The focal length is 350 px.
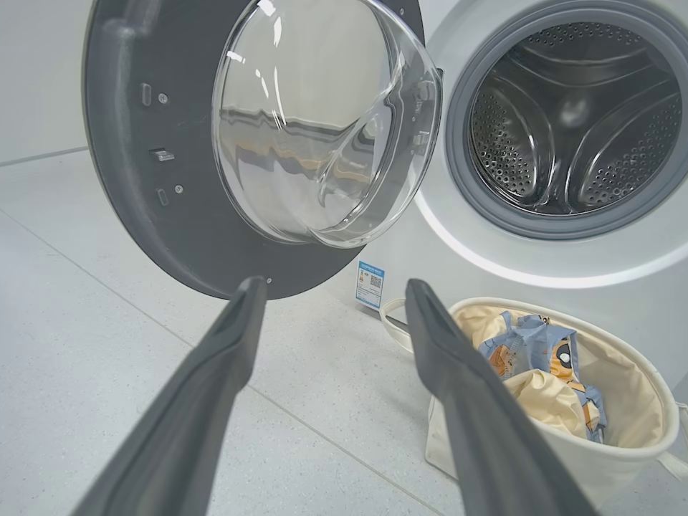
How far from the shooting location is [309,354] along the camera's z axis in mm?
758

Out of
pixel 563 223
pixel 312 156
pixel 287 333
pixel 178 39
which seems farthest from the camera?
pixel 287 333

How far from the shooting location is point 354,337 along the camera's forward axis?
81.1 centimetres

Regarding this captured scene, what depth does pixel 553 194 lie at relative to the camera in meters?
0.548

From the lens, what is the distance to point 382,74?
0.426 meters

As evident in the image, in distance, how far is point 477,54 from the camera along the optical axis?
1.709 ft

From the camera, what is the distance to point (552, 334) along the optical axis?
1.794ft

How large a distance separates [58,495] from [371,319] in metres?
0.639

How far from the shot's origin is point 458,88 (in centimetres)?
55.6

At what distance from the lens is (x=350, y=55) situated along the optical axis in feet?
1.272

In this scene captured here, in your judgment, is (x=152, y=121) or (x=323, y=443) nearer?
(x=152, y=121)

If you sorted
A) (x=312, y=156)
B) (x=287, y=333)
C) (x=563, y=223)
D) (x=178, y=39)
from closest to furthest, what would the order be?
1. (x=178, y=39)
2. (x=312, y=156)
3. (x=563, y=223)
4. (x=287, y=333)

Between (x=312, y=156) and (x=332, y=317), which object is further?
(x=332, y=317)

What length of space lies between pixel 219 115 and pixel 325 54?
0.136 m

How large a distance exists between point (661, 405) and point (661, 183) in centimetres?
29.4

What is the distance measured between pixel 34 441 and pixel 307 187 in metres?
0.621

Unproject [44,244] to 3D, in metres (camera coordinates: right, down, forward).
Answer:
(-0.938, -0.043, 1.080)

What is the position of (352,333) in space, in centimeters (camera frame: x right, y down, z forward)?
(2.0, 17.7, 82.4)

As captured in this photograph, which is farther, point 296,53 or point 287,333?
point 287,333

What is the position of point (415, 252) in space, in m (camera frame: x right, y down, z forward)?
(0.146, -0.010, 0.719)

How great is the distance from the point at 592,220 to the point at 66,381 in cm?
96.3

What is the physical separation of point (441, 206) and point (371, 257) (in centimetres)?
20.3

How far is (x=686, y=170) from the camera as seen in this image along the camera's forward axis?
0.433 meters
